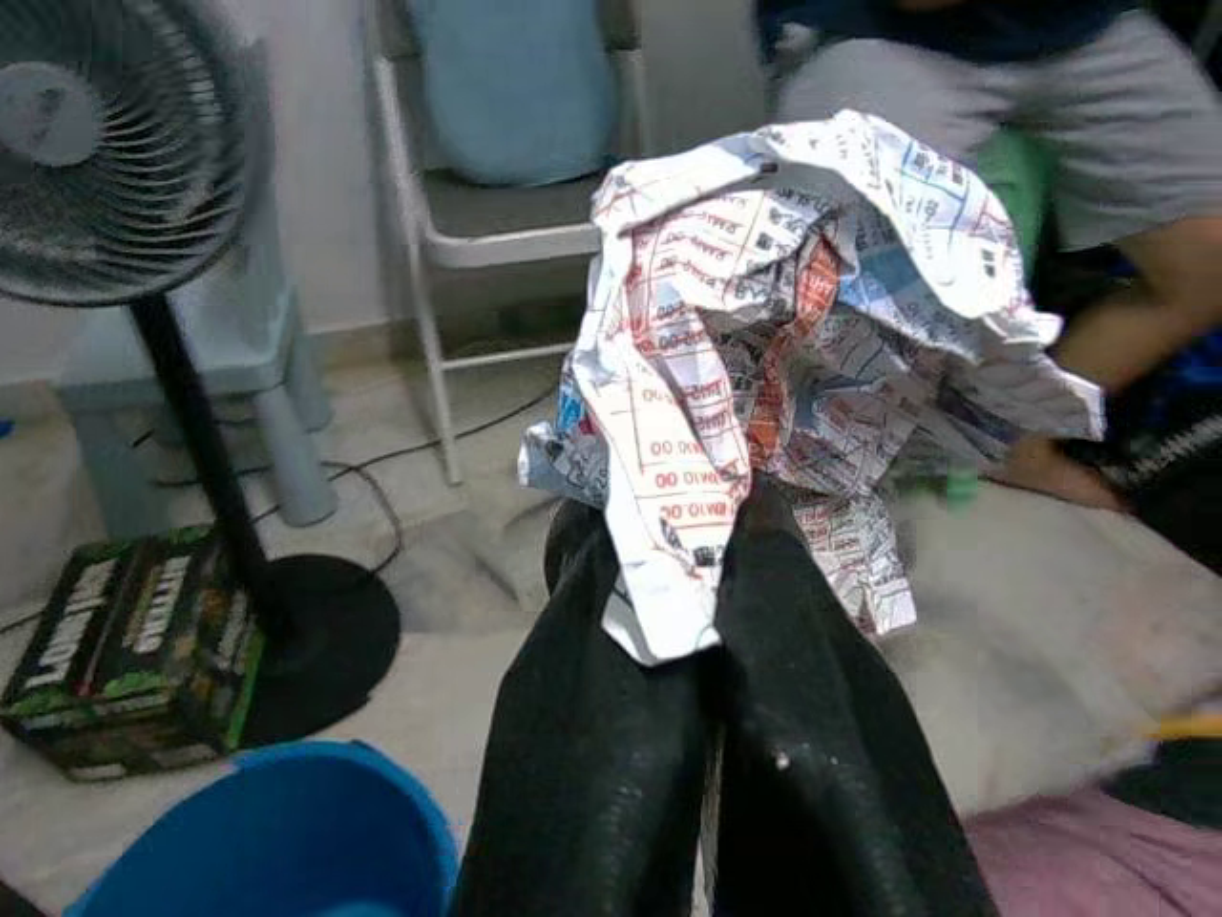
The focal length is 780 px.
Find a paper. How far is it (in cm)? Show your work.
Location: (812, 316)
Edges: (572, 495), (1019, 260)
Size in pixels = √((1019 - 572)² + (495 - 260)²) = 505 px
Real size ≈ 5.7 cm
Distance from the camera = focal length × real size / size in pixels = 780 × 5.7 / 505 = 8.8 cm
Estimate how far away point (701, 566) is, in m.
0.065
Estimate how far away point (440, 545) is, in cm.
112.6
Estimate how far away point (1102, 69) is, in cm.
85.4
